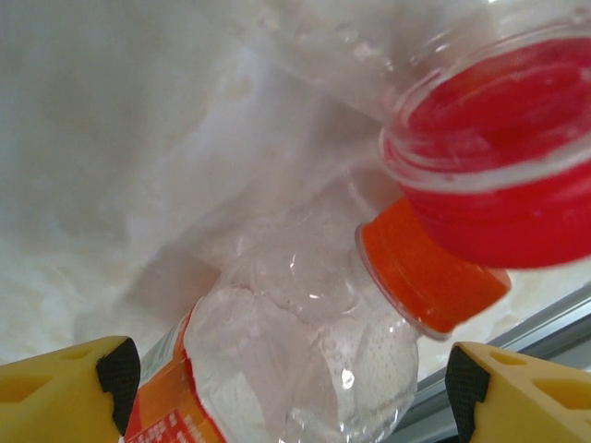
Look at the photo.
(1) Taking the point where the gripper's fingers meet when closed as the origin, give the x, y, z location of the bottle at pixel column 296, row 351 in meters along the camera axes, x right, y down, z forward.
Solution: (0.001, -0.003, -0.005)
